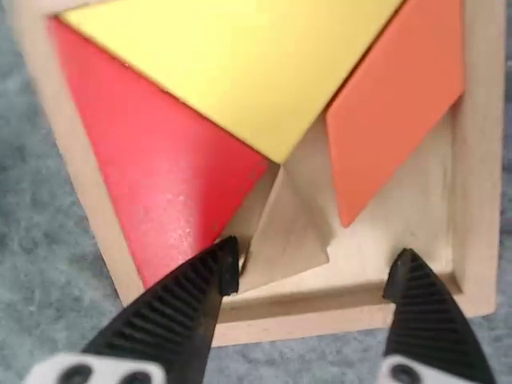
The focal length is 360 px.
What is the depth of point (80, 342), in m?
0.143
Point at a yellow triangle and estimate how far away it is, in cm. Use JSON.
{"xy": [239, 73], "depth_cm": 9.5}
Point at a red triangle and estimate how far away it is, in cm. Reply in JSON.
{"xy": [159, 175], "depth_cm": 10.7}
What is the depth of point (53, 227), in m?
0.126
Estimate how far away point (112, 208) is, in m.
0.112
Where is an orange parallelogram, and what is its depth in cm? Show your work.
Position in the image: (392, 111)
Endpoints: (351, 76), (427, 131)
Apparent span = sqrt((427 - 351)^2 + (131 - 76)^2) = 94 px
Actual span ≈ 2.6 cm
Depth = focal length * actual span / apparent span = 360 * 2.6 / 94 = 10.0 cm
